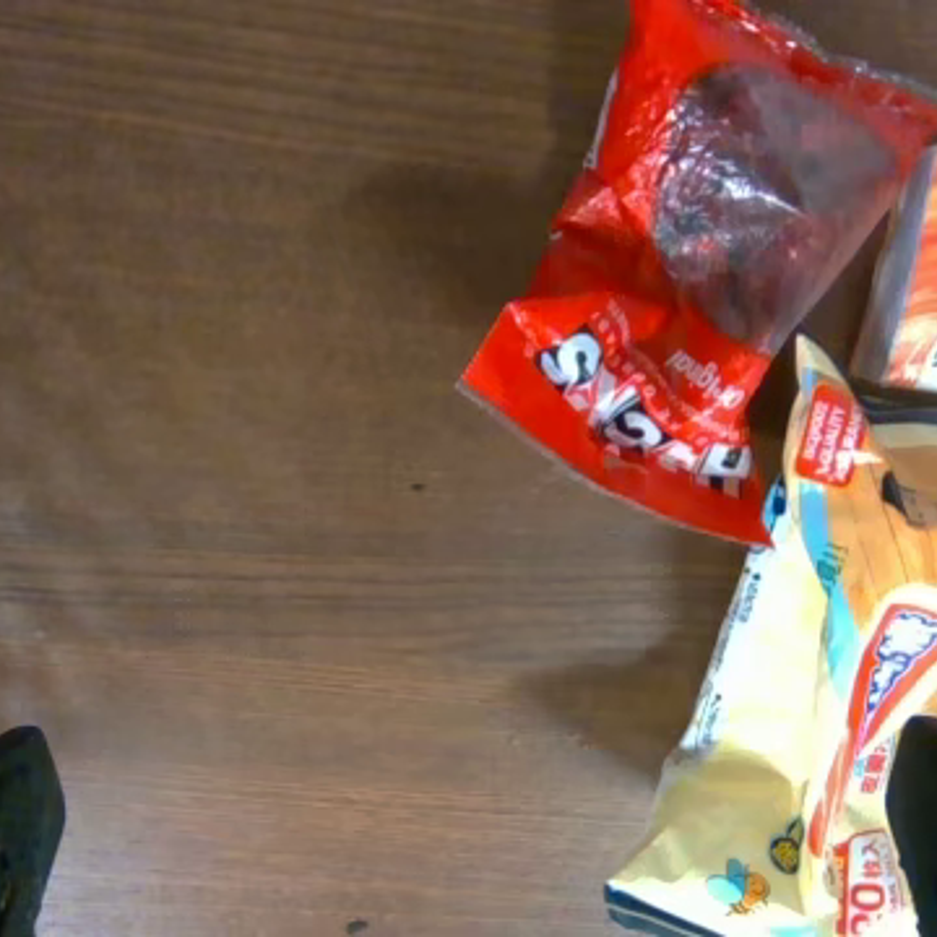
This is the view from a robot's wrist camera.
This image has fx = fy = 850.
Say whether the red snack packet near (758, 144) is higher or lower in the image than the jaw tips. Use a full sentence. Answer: The red snack packet near (758, 144) is higher in the image.
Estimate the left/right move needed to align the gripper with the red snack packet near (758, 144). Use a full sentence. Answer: Measured left/right from the fingertips, the red snack packet near (758, 144) sits 79 millimetres right.
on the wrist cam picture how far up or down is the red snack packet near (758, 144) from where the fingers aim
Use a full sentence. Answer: In the wrist camera image, the vertical offset of the red snack packet near (758, 144) from the gripper's pointing line is 50 millimetres up.
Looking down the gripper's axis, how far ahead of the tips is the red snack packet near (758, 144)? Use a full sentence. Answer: Measured along the approach axis, the fingertips are short of the red snack packet near (758, 144) by 186 millimetres.
